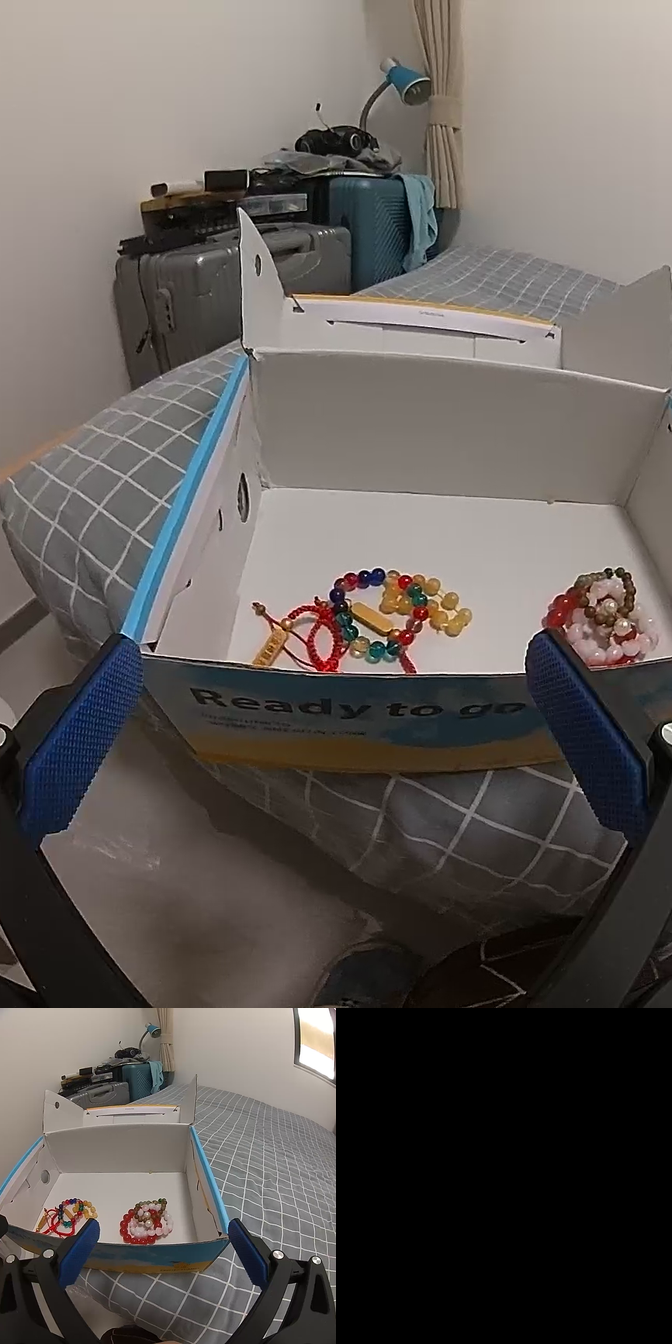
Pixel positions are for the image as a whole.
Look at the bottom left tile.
What's the camera depth reading for the open box at x=120, y=1147, in inches?
12.5

Compute the depth of the bed at x=277, y=1189 in camera coordinates. Measure in inches.
13.3

Please report the distance between the lens and the spot at pixel x=109, y=1286. Measure in inches.
7.1

In this picture, how far from the camera is the spot at pixel x=239, y=1184, in inches?
13.6

I need to know which of the spot at pixel x=108, y=1187 and the spot at pixel x=244, y=1150 is farther from the camera.
spot at pixel x=244, y=1150

How far is the spot at pixel x=163, y=1054 from where the picture was taken, in inches?
38.4

So is the spot at pixel x=288, y=1223 further from the camera than 4 inches, would you say?
Yep

distance the spot at pixel x=244, y=1150 and the spot at pixel x=76, y=1116
Measure in inches.
22.3

